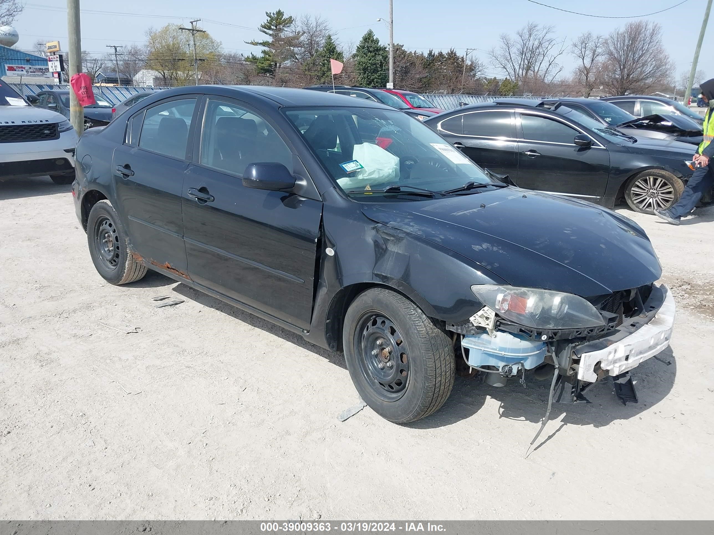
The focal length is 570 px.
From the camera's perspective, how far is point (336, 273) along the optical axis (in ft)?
10.3

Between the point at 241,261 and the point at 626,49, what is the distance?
59114mm

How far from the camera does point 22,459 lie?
2797 mm

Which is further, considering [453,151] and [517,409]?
[453,151]

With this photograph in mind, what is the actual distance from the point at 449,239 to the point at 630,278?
96 centimetres

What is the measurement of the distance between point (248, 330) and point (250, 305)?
583mm

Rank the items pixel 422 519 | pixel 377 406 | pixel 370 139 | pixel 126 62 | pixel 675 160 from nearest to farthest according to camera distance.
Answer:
1. pixel 422 519
2. pixel 377 406
3. pixel 370 139
4. pixel 675 160
5. pixel 126 62

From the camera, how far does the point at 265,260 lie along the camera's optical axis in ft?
11.5

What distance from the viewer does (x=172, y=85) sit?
59.2 metres

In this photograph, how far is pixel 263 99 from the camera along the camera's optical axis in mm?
3717

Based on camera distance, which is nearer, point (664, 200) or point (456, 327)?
point (456, 327)

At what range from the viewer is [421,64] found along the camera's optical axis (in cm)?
5362

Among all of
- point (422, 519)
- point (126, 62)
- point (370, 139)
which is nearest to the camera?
point (422, 519)

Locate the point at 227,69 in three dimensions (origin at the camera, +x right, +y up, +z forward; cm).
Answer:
(-1440, 2207, 6297)

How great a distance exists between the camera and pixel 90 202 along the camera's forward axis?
5195 mm

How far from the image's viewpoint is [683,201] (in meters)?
7.43

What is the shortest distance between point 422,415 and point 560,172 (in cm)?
608

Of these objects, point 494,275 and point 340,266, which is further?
point 340,266

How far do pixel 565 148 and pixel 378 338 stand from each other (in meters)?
6.02

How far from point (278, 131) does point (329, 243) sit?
2.83 ft

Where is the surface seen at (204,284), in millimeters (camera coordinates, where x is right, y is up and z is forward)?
(-1093, -121, 4074)

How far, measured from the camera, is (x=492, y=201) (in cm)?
351

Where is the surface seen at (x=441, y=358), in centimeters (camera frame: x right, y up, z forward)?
(42, -45, 281)
